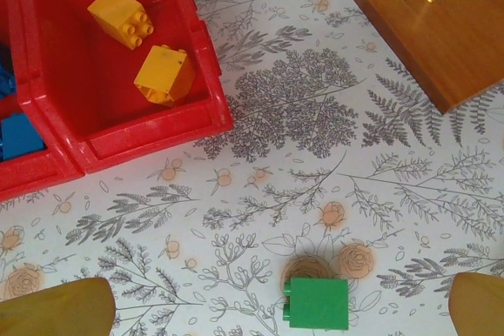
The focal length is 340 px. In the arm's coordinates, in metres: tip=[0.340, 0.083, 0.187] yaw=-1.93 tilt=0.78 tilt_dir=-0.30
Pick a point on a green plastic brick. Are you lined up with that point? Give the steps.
Green plastic brick: pixel (318, 303)
Going straight down, the gripper lands at: (293, 288)
Offset right in the picture ≈ 0.015 m
Offset up in the picture ≈ -0.009 m
Picture right, in the arm's axes = (cos(yaw), sin(yaw)) = (cos(-1.93), sin(-1.93)) = (-0.352, -0.936)
Picture up, in the arm's axes = (-sin(yaw), cos(yaw)) = (0.936, -0.352)
Move = offset right × picture right + offset up × picture up = 0.015 × (-0.352, -0.936) + (-0.009) × (0.936, -0.352) = (-0.014, -0.011) m
New position = tip + move = (0.340, 0.083) + (-0.014, -0.011) = (0.326, 0.072) m
Distance to move = √((-0.014)² + (-0.011)²) = 0.018 m
Lined up (within 0.02 m)? 0.018 < 0.02, so yes
